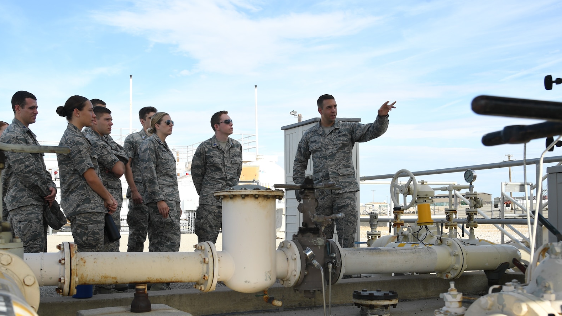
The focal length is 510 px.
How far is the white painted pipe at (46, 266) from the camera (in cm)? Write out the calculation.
Edges: (23, 254), (62, 254)
True size ~ 23.1 cm
Size in the image = 62 - 23 = 39 px
Distance from the camera = focal length * true size / size in the image = 510 * 23.1 / 39 = 302.1 cm
